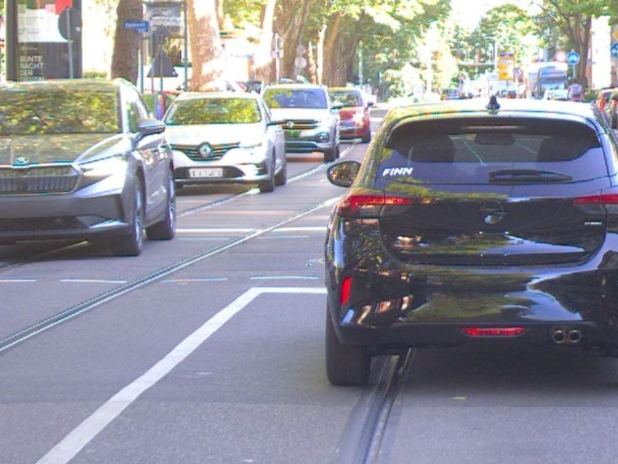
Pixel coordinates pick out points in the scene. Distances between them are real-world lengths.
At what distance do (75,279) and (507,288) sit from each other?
9362 mm

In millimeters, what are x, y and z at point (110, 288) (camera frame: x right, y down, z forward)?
(-1496, 419, 21147)

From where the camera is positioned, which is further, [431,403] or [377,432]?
[431,403]

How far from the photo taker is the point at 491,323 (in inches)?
517

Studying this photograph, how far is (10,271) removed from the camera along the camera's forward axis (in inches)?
903

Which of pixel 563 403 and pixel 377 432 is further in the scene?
pixel 563 403

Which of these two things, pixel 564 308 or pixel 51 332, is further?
pixel 51 332

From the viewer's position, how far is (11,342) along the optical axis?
1678 centimetres

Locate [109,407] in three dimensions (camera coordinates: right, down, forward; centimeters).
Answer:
(-94, 81, 1316)

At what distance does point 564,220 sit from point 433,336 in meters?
0.83

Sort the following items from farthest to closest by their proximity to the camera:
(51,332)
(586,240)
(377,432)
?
(51,332)
(586,240)
(377,432)

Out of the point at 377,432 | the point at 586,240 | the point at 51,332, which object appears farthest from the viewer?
the point at 51,332

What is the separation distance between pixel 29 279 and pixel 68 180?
291 centimetres

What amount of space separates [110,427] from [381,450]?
4.54ft

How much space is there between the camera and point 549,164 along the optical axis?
43.5 feet

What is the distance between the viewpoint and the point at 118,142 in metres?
25.0

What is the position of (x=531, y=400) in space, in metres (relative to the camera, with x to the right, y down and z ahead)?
(1.08, 0.81, 13.45)

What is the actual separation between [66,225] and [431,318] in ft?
40.0

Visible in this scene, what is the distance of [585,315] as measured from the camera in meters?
13.1

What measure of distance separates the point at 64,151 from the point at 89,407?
1166 centimetres

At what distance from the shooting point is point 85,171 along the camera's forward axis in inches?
972

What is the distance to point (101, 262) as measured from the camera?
23.7 metres

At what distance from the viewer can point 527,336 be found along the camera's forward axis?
13048mm
